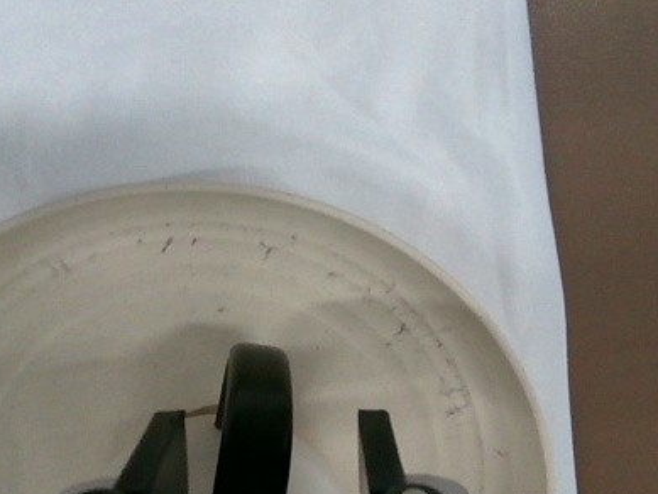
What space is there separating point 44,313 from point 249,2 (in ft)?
0.379

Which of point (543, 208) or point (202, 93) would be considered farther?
point (543, 208)

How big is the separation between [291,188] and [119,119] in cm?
5.8

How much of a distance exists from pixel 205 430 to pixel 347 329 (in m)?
0.055

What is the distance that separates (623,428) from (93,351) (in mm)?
193

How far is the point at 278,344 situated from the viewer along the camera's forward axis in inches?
8.55

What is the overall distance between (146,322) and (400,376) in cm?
8.6

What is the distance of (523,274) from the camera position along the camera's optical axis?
0.225 m

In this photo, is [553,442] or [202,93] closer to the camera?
[202,93]

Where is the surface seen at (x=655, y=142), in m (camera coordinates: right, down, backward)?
(0.112, -0.036, -0.225)

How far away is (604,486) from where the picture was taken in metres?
0.257

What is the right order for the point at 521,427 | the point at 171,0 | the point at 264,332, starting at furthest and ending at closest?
the point at 521,427 → the point at 264,332 → the point at 171,0

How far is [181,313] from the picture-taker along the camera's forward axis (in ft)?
0.691

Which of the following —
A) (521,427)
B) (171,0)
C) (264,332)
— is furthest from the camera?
(521,427)

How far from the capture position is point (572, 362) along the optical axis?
0.795 feet

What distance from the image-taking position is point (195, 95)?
0.199m

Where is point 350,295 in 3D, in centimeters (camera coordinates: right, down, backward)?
(0.7, 1.5, -21.5)

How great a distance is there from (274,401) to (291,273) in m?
0.061

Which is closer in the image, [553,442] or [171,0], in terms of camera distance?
[171,0]

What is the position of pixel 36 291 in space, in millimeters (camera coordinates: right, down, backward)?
(-90, 14, -200)

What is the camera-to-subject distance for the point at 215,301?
8.30 inches

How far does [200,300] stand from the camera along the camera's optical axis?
0.210 m

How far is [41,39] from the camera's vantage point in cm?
19.1
